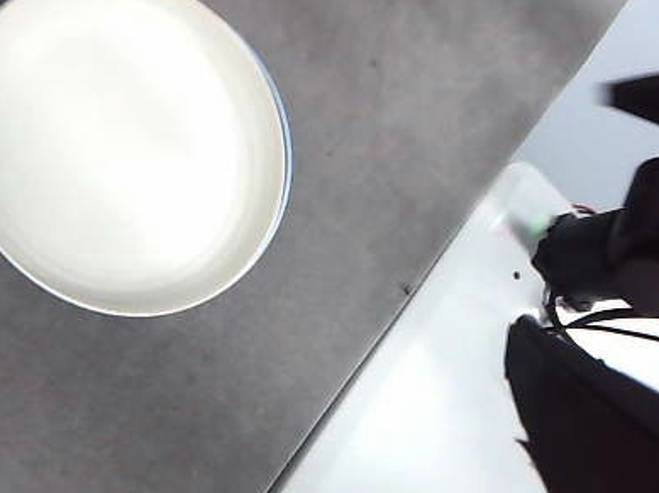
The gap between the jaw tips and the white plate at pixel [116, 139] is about 35.0 centimeters.
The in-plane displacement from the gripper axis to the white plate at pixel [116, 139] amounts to 6.8 centimeters to the left and 8.0 centimeters down.
